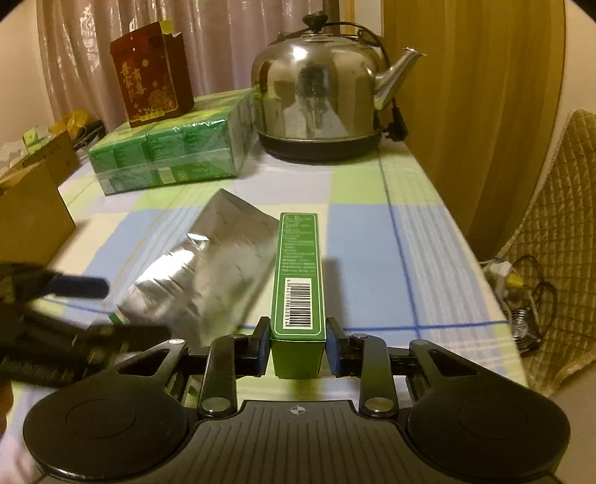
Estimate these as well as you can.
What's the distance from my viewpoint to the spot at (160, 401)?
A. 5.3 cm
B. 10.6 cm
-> A
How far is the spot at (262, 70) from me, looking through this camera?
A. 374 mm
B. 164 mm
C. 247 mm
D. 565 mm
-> A
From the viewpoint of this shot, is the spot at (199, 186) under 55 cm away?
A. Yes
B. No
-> A
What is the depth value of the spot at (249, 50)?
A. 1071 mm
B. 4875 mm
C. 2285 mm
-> A
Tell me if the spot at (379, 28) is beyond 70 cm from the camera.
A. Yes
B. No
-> B
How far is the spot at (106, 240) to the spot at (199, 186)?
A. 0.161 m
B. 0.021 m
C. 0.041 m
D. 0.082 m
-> A
